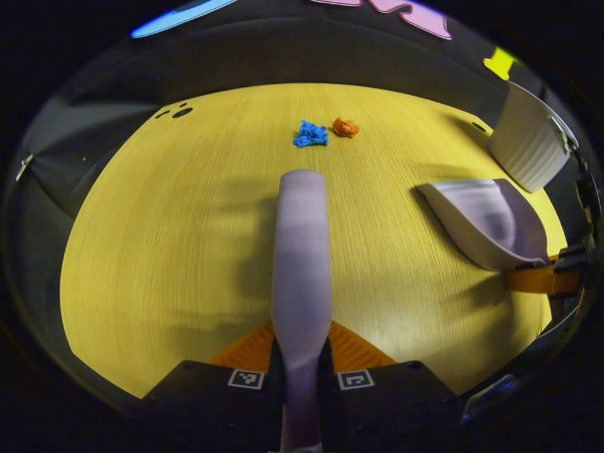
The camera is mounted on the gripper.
1. Point 294,196: more than 0.3 m from the lens or not? Reply YES or NO.
NO
2. Point 187,208: more than 0.13 m from the lens or not? Reply YES or NO.
YES
3. Point 155,124: more than 0.9 m from the lens or not? Reply YES or NO.
NO
4. Point 263,149: more than 0.17 m from the lens or not? Reply YES or NO.
YES
